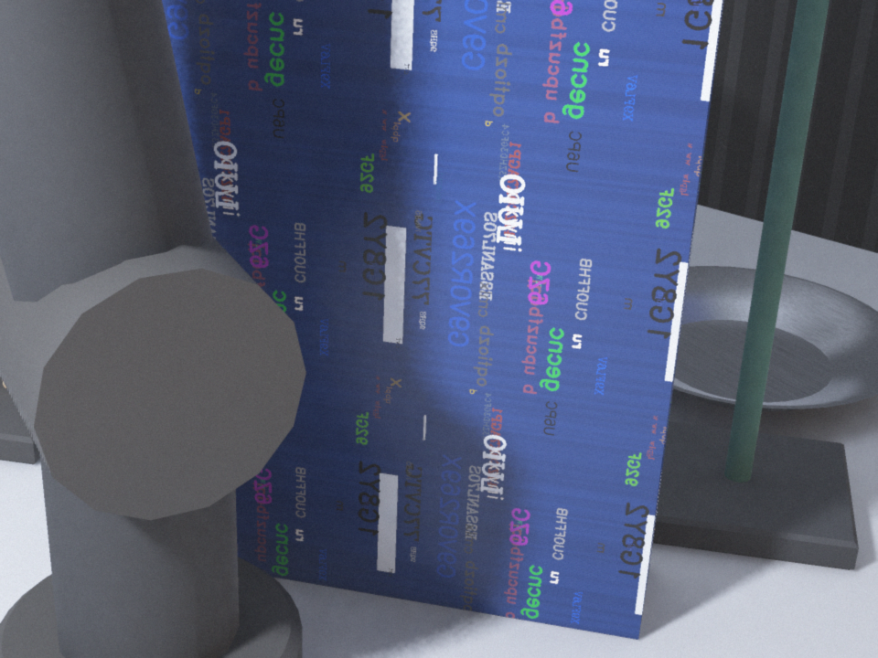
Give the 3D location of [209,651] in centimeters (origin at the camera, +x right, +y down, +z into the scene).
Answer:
(-7.9, 11.2, 49.5)

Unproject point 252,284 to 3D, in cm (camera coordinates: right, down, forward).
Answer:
(-5.5, -1.3, 42.2)

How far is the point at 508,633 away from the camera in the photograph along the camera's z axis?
57.3 cm

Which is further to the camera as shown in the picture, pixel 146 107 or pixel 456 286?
pixel 456 286

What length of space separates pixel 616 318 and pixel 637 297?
0.01 metres

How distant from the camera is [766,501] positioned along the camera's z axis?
641 mm

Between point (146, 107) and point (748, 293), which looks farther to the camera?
point (748, 293)

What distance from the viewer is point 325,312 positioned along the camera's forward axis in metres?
0.54

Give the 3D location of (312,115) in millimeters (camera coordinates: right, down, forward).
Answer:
(-45, -76, 505)

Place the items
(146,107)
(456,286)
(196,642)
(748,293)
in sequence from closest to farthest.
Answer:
(146,107)
(196,642)
(456,286)
(748,293)

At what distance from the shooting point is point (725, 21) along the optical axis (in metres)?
1.15

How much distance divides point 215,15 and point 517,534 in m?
0.23

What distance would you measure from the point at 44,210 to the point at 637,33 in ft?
0.65

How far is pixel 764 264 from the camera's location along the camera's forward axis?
1.990ft

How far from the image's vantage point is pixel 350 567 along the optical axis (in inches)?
23.16

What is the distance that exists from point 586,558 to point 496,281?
122 mm

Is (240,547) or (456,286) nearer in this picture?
(456,286)

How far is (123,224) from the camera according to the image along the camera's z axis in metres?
0.41

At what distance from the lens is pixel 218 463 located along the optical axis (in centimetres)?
44.3

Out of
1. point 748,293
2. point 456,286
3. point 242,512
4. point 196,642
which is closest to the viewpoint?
point 196,642

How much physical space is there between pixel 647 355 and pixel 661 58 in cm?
11.0

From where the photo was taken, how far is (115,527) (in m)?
0.46

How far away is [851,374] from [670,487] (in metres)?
0.17
